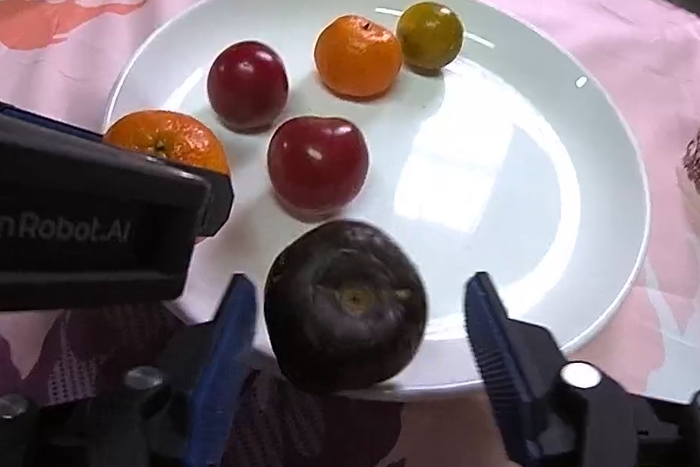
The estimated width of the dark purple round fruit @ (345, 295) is 4.2 cm.
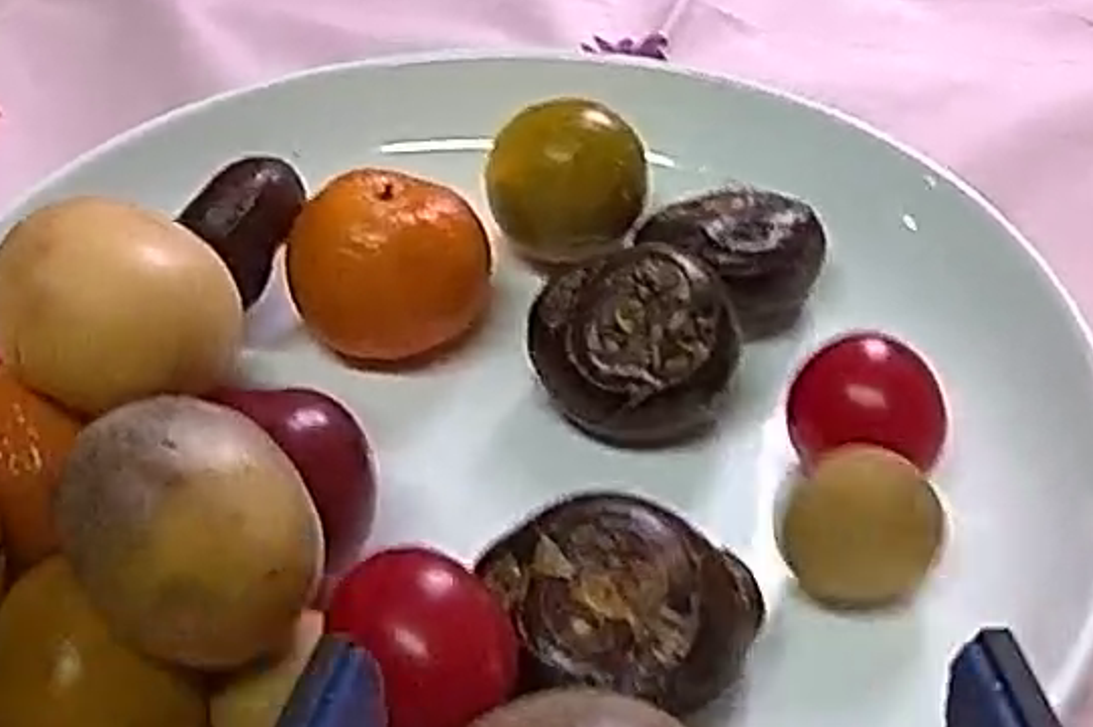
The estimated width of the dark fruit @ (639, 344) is 4.1 cm.
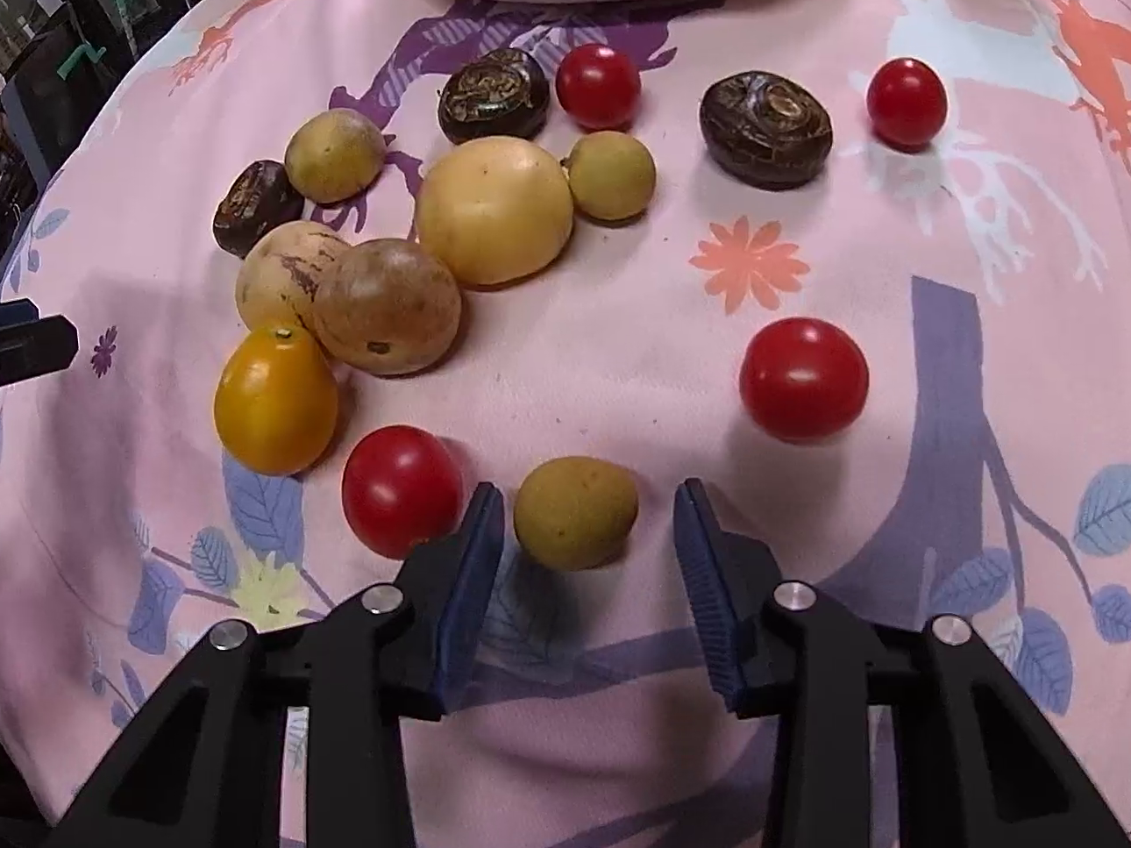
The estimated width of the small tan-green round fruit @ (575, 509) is 2.7 cm.
